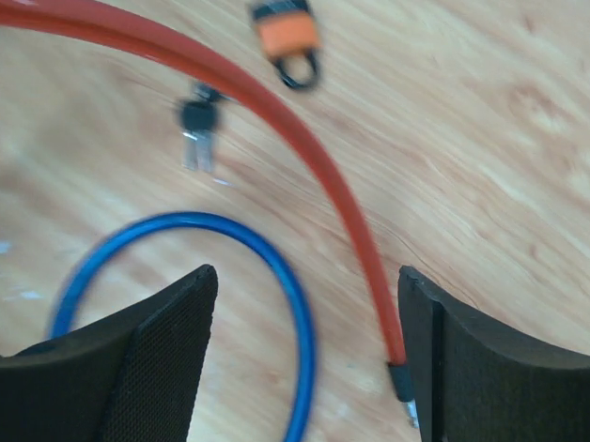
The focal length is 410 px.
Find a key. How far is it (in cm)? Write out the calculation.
Location: (199, 112)
Edges: (198, 100), (198, 169)
Apparent size = 169 - 100 = 69 px
True size ≈ 5.1 cm
Distance = focal length × true size / apparent size = 410 × 5.1 / 69 = 30.3 cm
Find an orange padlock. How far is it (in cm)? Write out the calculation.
Location: (285, 22)
Edges: (264, 52), (318, 35)
Apparent size = √((318 - 264)² + (52 - 35)²) = 57 px
True size ≈ 4.3 cm
Distance = focal length × true size / apparent size = 410 × 4.3 / 57 = 30.9 cm
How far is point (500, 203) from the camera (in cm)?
30.9
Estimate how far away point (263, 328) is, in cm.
28.0
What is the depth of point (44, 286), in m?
0.28
